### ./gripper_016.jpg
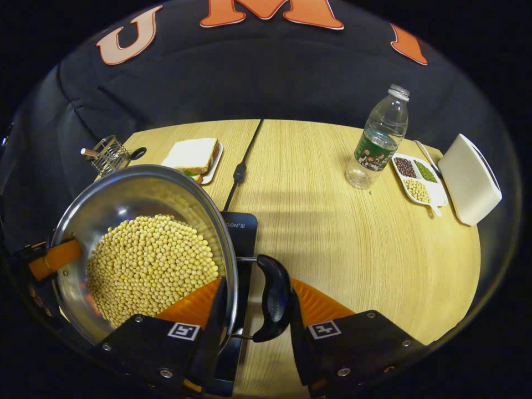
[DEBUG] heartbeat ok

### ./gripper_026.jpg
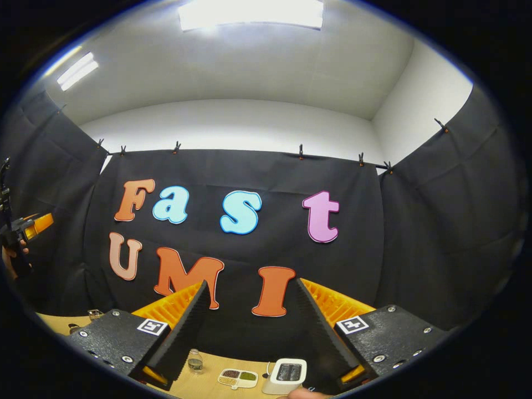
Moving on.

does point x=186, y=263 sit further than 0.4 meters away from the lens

yes

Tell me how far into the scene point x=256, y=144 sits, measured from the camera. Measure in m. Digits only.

1.593

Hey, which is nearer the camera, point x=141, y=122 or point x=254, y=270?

point x=254, y=270

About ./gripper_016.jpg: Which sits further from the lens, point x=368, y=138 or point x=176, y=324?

point x=368, y=138

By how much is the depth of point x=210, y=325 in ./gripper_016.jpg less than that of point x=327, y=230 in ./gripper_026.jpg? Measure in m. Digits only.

0.696

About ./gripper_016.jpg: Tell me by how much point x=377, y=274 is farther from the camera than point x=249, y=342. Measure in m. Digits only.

0.065

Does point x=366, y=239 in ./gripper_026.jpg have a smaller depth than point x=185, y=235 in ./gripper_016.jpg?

no

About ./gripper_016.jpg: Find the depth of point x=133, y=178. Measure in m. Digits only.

0.169

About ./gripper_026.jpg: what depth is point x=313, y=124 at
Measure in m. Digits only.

1.734

